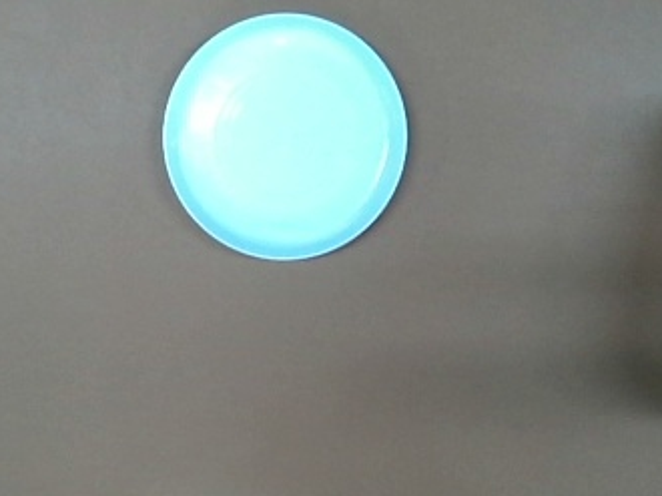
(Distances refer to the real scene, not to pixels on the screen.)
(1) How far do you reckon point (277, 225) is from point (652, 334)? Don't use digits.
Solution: thirty-one centimetres
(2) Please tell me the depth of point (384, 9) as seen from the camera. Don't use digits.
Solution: sixty centimetres
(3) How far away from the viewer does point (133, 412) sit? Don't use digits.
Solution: sixty-three centimetres
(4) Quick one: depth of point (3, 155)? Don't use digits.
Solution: sixty centimetres
